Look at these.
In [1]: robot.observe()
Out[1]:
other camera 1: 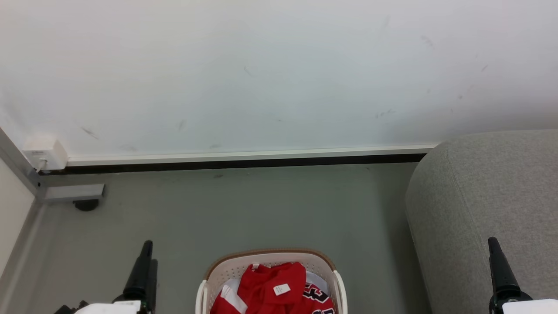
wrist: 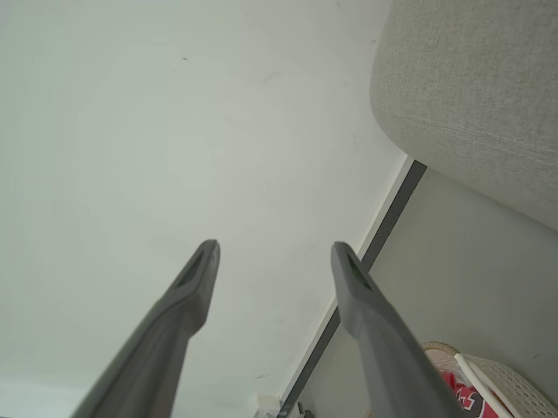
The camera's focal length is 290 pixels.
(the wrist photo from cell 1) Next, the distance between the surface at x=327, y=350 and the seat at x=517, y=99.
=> About 0.943 meters
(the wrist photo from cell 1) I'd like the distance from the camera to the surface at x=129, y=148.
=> About 0.605 meters
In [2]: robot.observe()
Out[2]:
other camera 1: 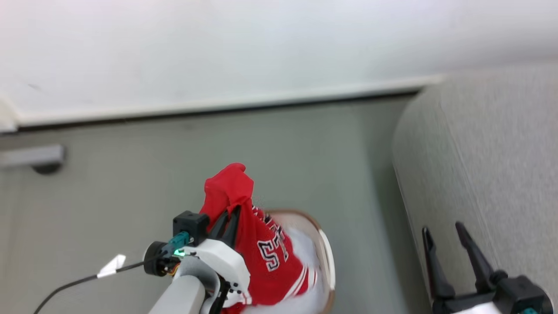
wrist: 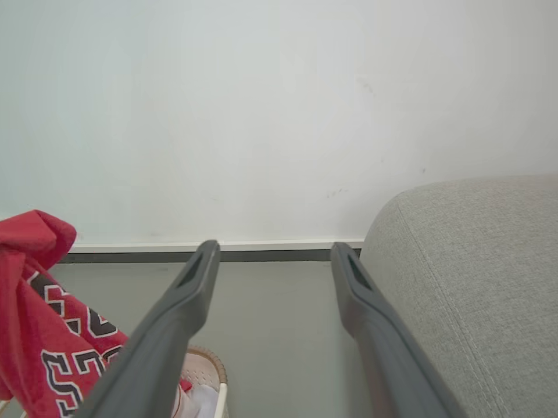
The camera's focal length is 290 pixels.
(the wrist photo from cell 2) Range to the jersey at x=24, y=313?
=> About 0.229 meters
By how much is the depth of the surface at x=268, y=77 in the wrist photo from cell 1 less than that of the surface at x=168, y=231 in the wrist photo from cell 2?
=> 0.203 meters
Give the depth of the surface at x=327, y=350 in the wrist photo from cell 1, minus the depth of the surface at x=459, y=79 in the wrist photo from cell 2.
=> 0.394 meters
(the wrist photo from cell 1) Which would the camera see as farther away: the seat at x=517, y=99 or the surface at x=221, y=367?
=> The surface at x=221, y=367
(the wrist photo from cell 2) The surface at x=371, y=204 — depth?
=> About 0.693 meters
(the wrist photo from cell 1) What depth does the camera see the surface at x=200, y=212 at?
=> About 0.687 meters
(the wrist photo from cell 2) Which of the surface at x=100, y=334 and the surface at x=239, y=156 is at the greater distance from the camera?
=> The surface at x=239, y=156
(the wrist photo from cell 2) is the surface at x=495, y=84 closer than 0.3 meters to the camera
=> No
